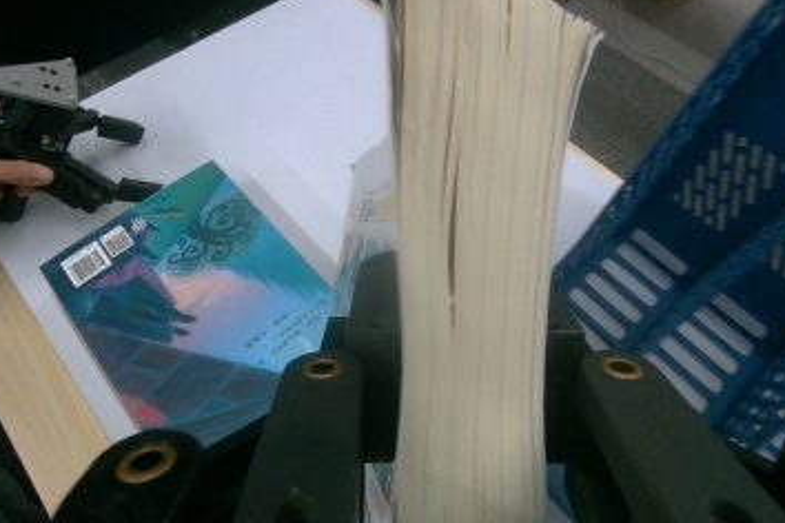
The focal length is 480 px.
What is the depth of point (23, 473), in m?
0.457
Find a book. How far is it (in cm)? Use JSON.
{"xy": [194, 295], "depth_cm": 38.0}
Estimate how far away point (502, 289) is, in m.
0.069
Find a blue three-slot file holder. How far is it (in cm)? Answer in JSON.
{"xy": [670, 258], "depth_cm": 44.9}
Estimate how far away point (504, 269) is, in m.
0.069
